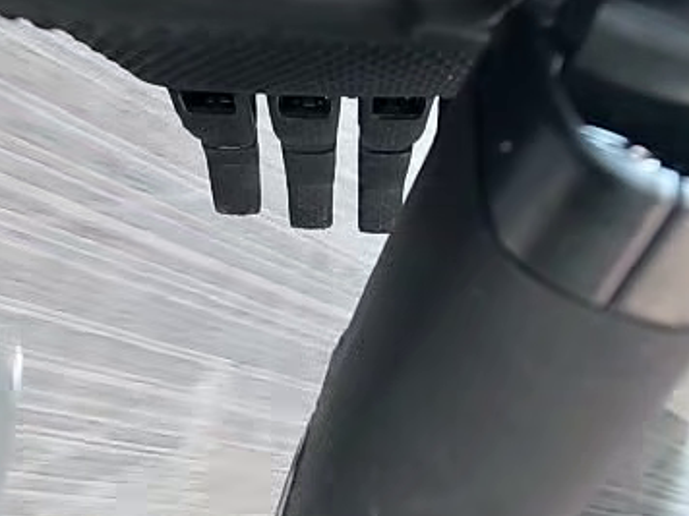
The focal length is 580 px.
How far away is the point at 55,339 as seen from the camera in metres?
0.582

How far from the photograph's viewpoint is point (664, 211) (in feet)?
0.148

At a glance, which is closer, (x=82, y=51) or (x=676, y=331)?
(x=676, y=331)

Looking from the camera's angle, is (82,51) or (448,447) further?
(82,51)

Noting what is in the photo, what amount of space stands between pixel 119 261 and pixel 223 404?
210 mm

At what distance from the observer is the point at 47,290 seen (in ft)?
1.896

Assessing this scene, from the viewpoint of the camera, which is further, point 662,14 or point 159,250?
point 159,250

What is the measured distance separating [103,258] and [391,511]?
60.6cm

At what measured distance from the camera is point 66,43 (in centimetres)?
59.9

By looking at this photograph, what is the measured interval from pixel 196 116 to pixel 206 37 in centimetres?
5.0

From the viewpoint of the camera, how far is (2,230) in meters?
0.558

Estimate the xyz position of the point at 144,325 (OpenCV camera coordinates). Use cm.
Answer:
(-21.7, 7.4, 63.8)

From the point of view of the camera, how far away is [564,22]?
4.9 cm

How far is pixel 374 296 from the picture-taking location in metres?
0.063

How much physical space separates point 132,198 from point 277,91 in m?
0.594

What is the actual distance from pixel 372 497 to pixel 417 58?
5.1 cm

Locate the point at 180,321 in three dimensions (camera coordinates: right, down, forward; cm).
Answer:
(-18.5, 7.2, 66.4)

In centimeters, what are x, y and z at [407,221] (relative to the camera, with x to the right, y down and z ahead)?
(0.7, -0.4, 5.9)

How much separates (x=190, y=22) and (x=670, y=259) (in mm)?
50

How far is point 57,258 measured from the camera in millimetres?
586

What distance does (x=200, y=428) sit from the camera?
0.675 metres
